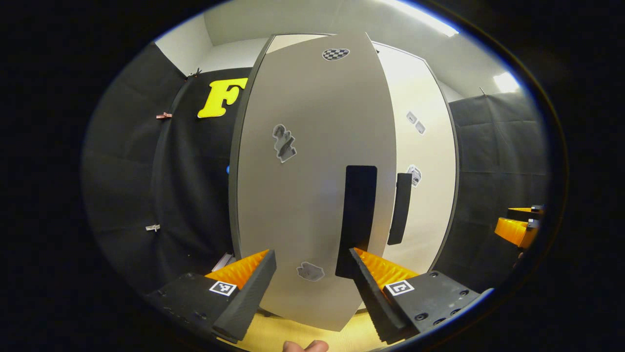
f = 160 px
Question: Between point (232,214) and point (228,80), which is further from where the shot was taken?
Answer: That would be point (228,80).

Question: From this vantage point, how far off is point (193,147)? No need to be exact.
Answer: Maybe 66 cm.

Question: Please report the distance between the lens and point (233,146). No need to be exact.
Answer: The camera is 27 cm from point (233,146).

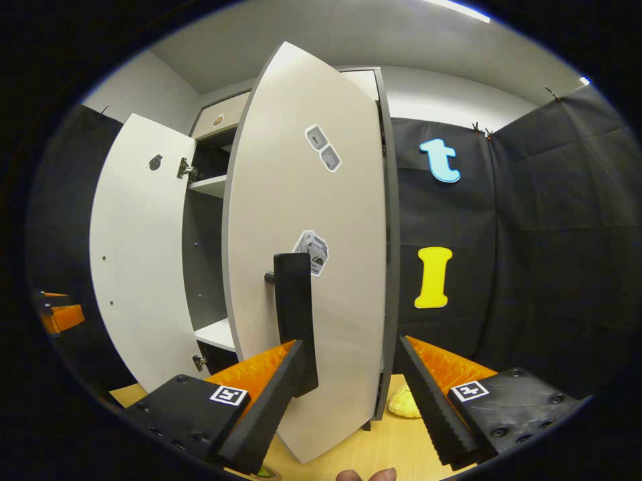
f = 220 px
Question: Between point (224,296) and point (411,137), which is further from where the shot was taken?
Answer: That would be point (411,137).

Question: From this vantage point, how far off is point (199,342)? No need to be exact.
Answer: Maybe 46 cm.

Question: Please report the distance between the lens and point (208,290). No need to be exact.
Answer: The camera is 56 cm from point (208,290).

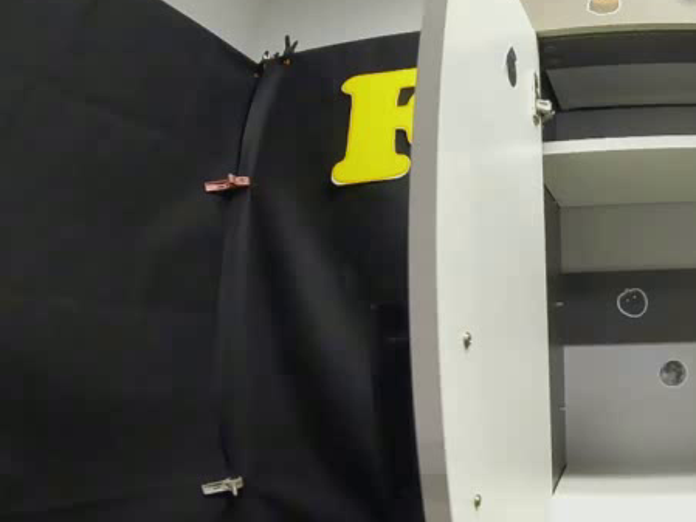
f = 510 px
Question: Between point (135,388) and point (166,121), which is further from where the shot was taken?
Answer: That would be point (166,121).

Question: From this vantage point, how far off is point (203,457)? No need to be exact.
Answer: Maybe 98 cm.

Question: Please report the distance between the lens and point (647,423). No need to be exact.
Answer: The camera is 58 cm from point (647,423).

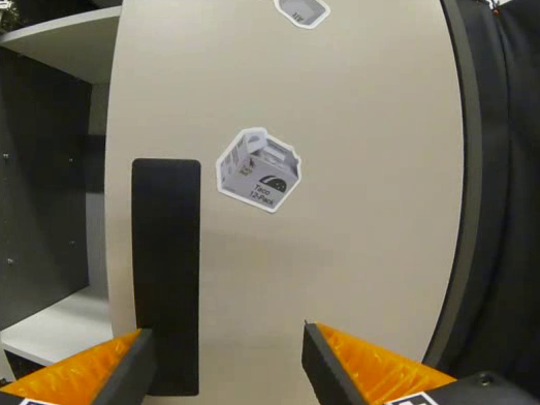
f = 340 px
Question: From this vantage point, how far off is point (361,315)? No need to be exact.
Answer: Maybe 22 cm.

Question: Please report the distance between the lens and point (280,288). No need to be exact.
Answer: The camera is 21 cm from point (280,288).

